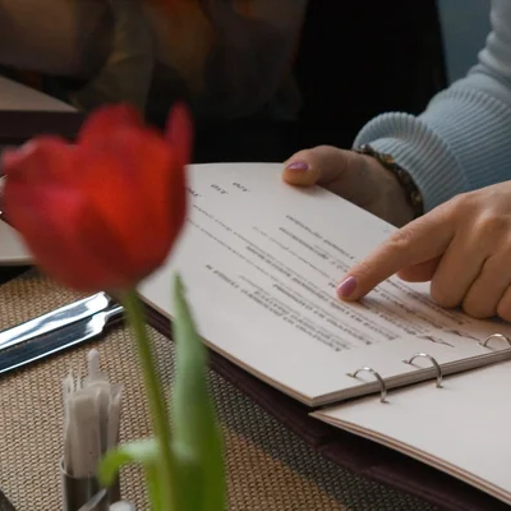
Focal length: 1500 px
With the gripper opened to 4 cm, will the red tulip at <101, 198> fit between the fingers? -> No.
